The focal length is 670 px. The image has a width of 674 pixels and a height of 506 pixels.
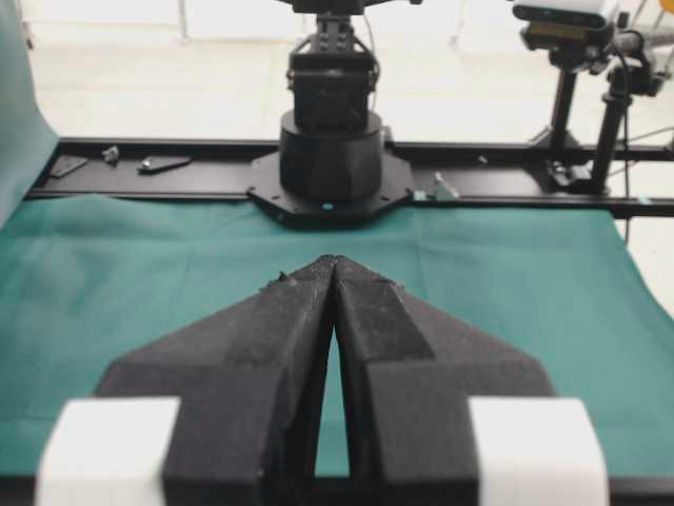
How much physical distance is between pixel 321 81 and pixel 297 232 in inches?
5.83

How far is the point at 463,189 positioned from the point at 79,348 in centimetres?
45.6

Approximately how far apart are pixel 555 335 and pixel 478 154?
0.34 meters

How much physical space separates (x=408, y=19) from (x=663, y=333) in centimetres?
299.3

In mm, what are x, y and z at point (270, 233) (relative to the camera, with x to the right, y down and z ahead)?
(-54, -15, 665)

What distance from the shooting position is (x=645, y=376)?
1.754ft

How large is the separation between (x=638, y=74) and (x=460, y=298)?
0.39 meters

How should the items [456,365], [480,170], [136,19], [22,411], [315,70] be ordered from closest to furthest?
[456,365], [22,411], [315,70], [480,170], [136,19]

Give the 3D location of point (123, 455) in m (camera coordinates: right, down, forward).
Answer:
(-0.016, 0.016, 0.052)

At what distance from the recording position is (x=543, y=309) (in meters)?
0.59

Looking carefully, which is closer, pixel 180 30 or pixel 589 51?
pixel 589 51

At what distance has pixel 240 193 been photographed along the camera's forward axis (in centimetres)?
71.7

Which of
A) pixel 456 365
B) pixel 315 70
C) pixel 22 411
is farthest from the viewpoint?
pixel 315 70

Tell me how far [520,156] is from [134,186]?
47.0 cm

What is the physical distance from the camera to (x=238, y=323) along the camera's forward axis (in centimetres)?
7.6

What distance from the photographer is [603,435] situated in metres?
0.48

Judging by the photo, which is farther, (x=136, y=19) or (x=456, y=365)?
(x=136, y=19)

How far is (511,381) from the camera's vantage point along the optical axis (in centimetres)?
6.1

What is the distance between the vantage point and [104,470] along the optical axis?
51mm

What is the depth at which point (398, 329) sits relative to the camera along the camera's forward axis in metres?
0.08

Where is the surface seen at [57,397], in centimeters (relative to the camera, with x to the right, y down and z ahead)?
(-18.7, 10.4, 46.7)

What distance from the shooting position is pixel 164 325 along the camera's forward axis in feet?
1.77

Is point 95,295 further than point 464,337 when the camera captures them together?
Yes
